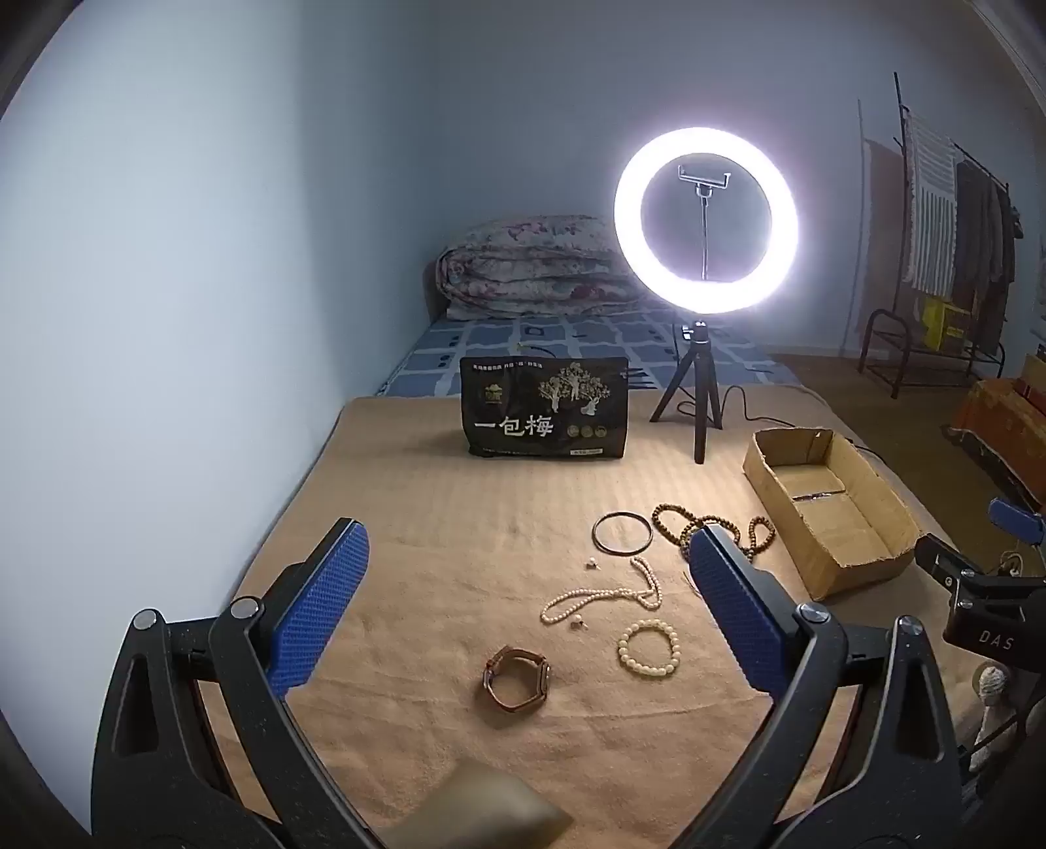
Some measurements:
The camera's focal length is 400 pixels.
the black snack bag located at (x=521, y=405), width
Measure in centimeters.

14.1 centimeters

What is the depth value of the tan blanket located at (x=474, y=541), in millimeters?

444 millimeters

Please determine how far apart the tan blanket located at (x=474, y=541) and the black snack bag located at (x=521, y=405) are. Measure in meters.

0.208 meters

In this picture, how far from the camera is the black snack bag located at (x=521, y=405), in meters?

0.568 meters

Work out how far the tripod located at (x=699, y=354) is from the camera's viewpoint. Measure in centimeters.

55.1 centimeters

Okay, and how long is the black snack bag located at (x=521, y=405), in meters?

0.234 meters

